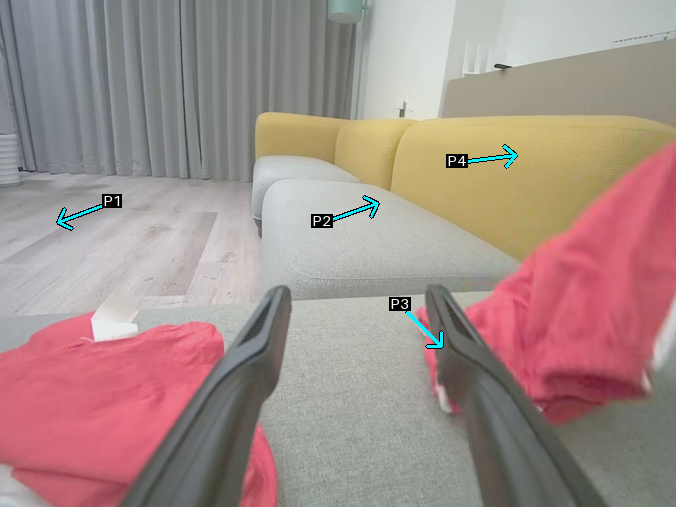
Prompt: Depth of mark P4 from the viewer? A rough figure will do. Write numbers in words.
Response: Eight hundred seventy millimetres.

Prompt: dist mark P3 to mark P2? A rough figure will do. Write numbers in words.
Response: One thousand thirty-three millimetres.

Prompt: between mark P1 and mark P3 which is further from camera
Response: Mark P1.

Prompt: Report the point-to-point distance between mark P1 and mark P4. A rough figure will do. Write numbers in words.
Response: Two thousand one hundred twenty-five millimetres.

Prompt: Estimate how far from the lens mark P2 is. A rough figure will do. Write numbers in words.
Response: One thousand ninety-seven millimetres.

